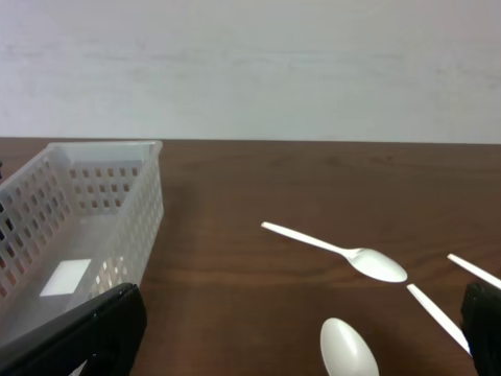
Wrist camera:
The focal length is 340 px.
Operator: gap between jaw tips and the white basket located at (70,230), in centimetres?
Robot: 37.6
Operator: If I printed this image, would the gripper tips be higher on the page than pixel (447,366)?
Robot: yes
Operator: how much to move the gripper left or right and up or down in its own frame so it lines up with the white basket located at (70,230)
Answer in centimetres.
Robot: left: 25.3, down: 12.9
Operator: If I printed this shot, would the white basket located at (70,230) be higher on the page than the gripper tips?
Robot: yes
